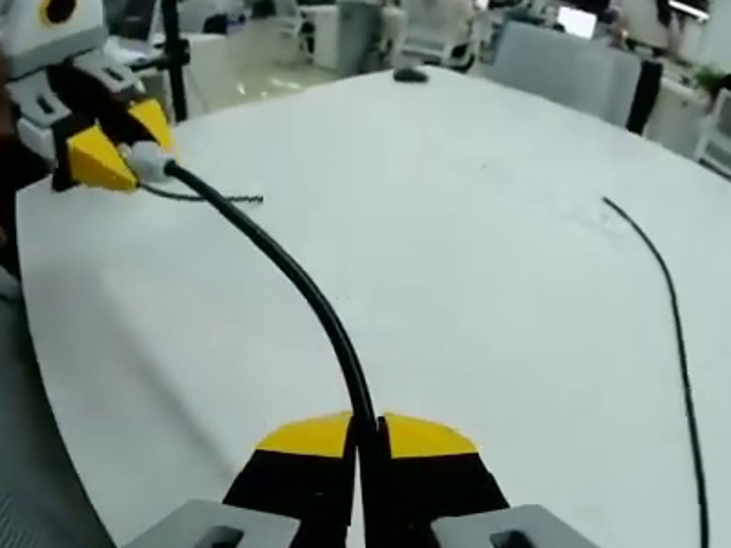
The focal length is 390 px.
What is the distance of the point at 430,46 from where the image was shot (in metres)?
2.798

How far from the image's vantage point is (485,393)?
262 millimetres

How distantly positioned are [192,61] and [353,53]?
2250 millimetres

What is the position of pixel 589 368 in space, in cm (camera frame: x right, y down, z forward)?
(18.4, 8.3, 27.6)

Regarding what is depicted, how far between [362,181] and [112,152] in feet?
1.150

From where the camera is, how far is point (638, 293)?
0.345 metres

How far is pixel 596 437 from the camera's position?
0.227m

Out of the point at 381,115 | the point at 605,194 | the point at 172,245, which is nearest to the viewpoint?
the point at 172,245

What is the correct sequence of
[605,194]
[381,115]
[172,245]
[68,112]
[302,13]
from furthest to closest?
1. [302,13]
2. [381,115]
3. [605,194]
4. [172,245]
5. [68,112]

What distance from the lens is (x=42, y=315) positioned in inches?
10.73

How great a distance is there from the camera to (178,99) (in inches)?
29.38

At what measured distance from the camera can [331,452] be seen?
8.5 centimetres

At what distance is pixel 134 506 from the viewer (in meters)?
0.175

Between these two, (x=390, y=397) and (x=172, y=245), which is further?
(x=172, y=245)

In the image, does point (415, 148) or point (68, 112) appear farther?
point (415, 148)

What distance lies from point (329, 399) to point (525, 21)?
109.71 inches

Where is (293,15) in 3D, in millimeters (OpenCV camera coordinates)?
(-885, -3187, 3967)

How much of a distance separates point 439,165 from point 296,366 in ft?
1.240

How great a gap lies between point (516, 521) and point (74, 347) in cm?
33.6

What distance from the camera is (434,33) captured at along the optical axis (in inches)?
107.58

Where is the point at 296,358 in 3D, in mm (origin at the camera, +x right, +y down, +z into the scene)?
(-50, 64, 279)

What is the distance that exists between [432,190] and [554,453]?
1.138 ft

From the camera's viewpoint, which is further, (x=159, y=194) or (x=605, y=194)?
(x=605, y=194)
